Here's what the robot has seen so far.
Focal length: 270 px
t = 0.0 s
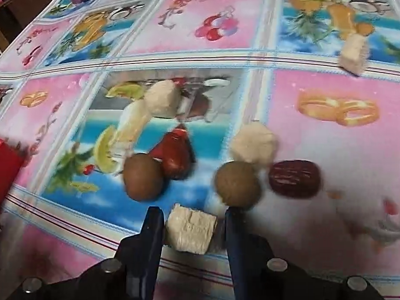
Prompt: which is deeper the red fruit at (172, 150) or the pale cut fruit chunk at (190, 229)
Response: the red fruit

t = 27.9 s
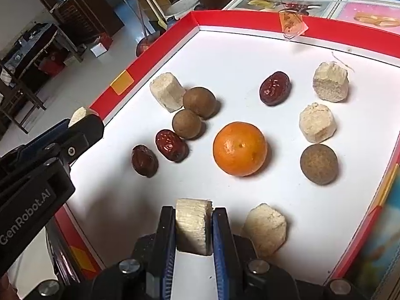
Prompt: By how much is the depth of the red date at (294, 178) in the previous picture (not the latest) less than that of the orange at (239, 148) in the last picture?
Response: 0.033 m

